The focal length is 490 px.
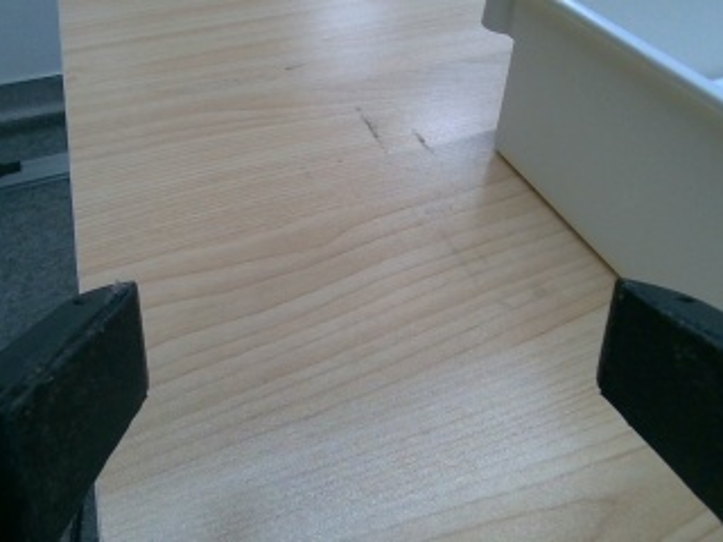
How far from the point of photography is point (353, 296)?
0.647ft

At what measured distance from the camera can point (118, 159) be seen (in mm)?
241

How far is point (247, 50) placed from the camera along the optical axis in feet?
1.037

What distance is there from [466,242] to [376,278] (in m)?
0.045

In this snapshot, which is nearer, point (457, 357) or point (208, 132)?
point (457, 357)

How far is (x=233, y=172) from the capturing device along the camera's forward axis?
240 mm

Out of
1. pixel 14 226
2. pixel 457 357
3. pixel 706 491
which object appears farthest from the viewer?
pixel 14 226

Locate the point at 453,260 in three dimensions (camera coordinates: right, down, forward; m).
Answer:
(0.038, -0.004, 0.212)

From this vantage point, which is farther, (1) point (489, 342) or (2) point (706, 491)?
(1) point (489, 342)

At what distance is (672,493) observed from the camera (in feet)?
0.516

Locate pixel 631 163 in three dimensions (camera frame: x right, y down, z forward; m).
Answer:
(0.096, -0.039, 0.184)

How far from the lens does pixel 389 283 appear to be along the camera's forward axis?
203 mm

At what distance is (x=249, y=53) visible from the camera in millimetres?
315

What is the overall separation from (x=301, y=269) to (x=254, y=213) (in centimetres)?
4.0

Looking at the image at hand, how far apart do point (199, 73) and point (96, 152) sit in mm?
89

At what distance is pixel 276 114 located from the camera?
273 millimetres

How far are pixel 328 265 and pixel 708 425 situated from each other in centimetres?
14.7

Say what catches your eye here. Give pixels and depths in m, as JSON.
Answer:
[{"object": "white tray", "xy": [629, 145], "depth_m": 0.183}]
